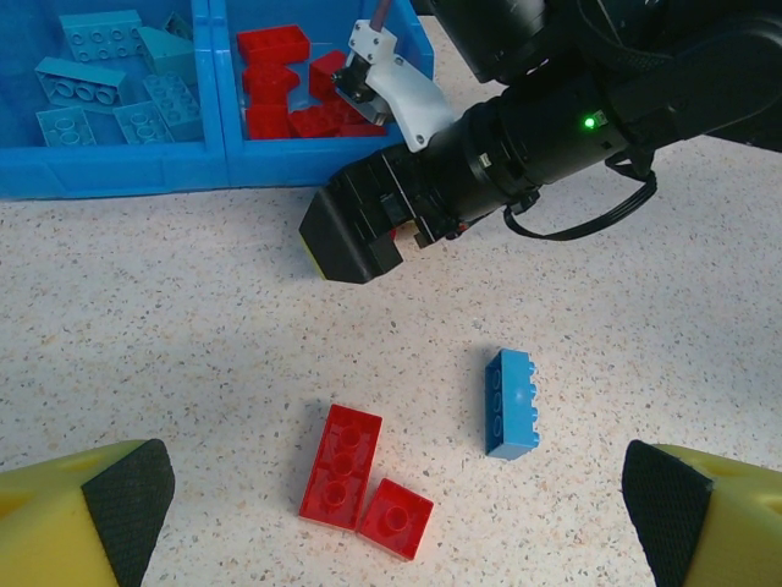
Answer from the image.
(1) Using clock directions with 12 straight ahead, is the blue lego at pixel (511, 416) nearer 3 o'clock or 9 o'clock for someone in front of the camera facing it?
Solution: 9 o'clock
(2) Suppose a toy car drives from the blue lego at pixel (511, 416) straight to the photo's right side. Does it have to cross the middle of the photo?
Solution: no
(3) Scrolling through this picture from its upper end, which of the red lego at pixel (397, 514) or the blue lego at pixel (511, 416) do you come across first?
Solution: the blue lego
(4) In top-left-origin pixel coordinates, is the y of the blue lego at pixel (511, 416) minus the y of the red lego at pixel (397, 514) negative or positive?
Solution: negative
